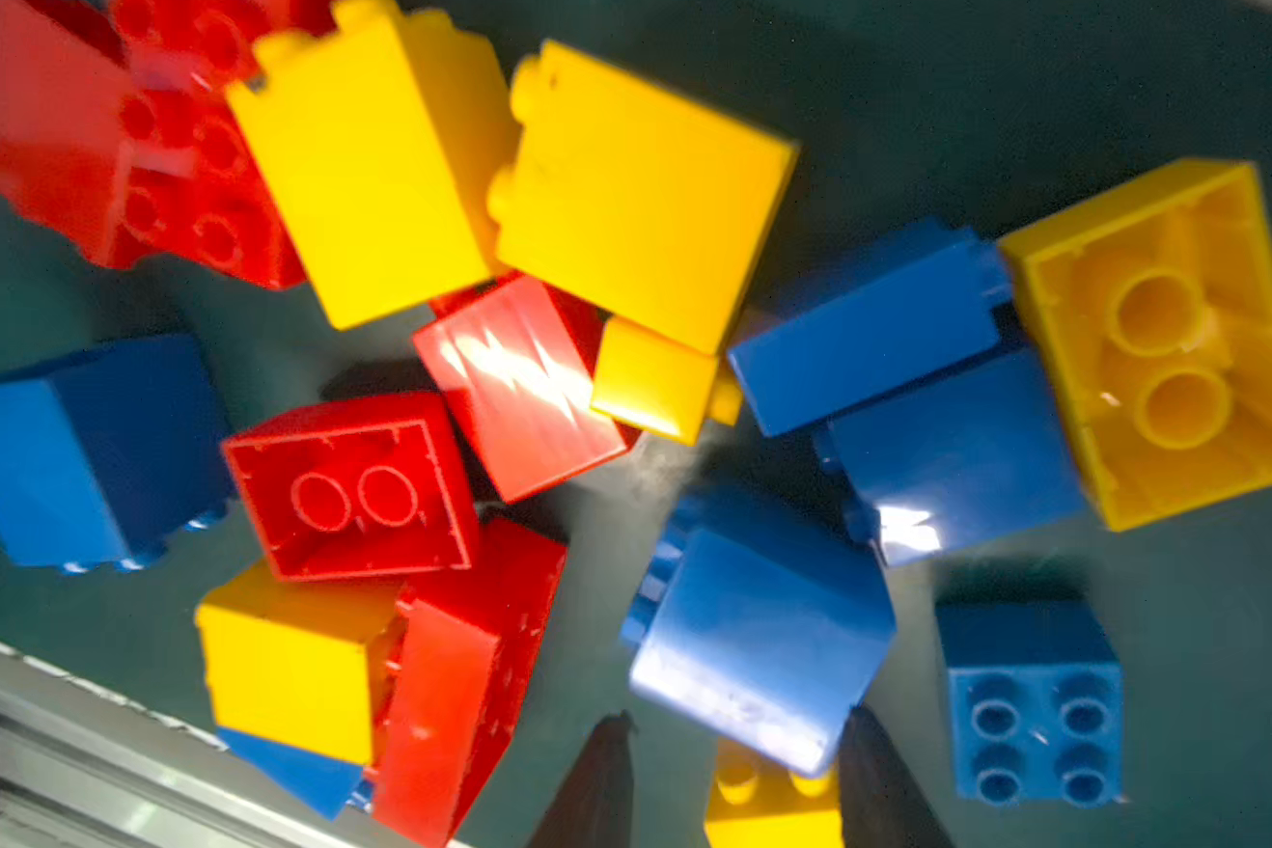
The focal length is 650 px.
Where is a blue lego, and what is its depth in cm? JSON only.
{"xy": [84, 437], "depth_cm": 13.2}
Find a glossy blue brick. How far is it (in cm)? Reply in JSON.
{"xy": [895, 313], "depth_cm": 10.0}
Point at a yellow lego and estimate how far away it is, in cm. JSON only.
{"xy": [1146, 272], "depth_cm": 10.2}
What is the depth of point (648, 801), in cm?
18.0
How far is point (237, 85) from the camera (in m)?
0.104
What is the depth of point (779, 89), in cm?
12.1
